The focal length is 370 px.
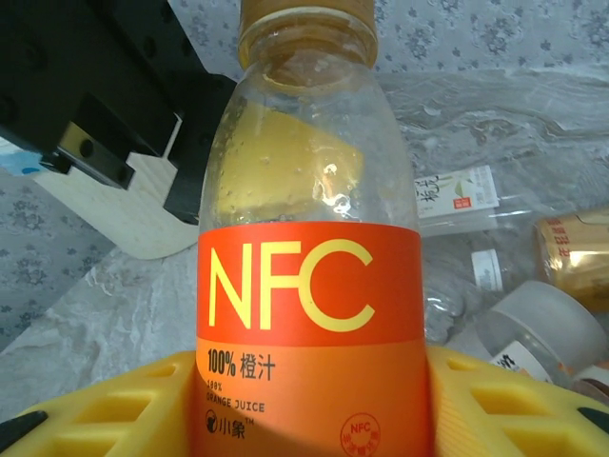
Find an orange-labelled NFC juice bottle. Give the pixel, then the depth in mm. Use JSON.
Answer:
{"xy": [309, 305], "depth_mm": 69}

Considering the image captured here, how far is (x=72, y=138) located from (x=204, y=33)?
0.648 m

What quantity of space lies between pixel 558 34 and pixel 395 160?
0.517 meters

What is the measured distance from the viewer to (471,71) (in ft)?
1.712

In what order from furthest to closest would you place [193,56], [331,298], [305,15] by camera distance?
1. [193,56]
2. [305,15]
3. [331,298]

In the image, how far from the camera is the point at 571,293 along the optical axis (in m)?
0.229

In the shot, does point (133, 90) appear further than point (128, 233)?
No

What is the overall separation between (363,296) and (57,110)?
9.4 cm

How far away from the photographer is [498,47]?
506 mm

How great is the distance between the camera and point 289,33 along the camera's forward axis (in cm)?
9.2

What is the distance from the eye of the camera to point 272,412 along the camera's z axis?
0.067m

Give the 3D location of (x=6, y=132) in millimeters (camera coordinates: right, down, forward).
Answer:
(-71, -23, 88)

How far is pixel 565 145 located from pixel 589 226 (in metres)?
0.178

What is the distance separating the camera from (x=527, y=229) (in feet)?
1.047

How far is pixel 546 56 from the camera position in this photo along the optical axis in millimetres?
480

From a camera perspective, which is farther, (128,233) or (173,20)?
(128,233)

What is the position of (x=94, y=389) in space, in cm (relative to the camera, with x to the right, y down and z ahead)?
(-4.1, 3.1, 7.2)

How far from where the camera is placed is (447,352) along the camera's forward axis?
87mm
